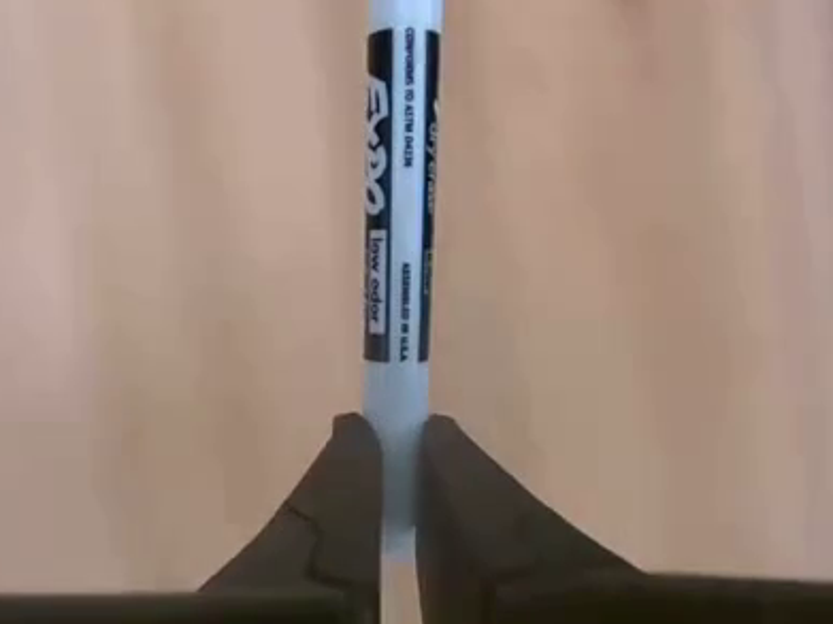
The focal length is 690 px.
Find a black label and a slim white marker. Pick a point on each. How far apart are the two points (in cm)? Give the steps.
Black label: pixel (380, 41), depth ~ 9.5 cm
Slim white marker: pixel (390, 314), depth ~ 9.8 cm
Difference in the image plane ~ 3.7 cm
Depth difference = 9.8 - 9.5 = 0.3 cm
Total distance = sqrt(difference in the image plane**2 + depth difference**2) = sqrt(3.7**2 + 0.3**2) = 3.7 cm
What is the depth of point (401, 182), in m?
0.096
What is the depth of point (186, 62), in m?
0.146
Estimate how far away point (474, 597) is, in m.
0.066
